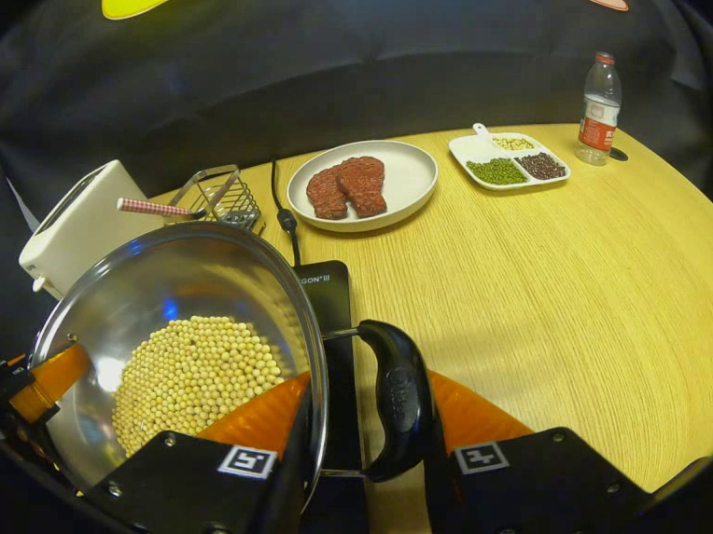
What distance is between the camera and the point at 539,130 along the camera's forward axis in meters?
0.447

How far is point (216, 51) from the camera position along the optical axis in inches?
13.05

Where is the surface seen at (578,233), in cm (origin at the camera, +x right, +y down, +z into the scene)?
(25.6, -4.0, 27.7)

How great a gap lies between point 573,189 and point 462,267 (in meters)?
0.230

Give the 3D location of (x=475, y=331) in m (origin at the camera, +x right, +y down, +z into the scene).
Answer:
(0.102, 0.064, 0.240)

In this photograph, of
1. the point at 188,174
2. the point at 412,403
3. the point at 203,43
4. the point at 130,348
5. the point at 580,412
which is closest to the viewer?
the point at 412,403

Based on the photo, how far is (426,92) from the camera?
423mm

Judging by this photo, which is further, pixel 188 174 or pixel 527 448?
pixel 188 174

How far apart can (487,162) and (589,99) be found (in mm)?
222

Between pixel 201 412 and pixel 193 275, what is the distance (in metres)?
0.116

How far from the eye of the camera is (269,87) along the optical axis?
0.400m

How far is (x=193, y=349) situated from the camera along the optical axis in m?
0.189

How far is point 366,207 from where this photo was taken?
0.347 metres

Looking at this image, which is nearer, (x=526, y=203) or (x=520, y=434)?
(x=520, y=434)

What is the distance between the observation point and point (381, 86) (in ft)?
1.355

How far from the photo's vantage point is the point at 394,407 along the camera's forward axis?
0.323 ft

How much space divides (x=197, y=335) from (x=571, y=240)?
0.379 metres

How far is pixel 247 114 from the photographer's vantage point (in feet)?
1.438

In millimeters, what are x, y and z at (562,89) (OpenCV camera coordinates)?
(404, -387, 381)

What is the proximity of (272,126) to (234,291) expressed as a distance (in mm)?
406

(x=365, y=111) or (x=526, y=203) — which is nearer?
(x=526, y=203)

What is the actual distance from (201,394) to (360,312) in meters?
0.165

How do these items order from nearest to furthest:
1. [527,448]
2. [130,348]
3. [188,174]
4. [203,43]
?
[527,448]
[130,348]
[203,43]
[188,174]
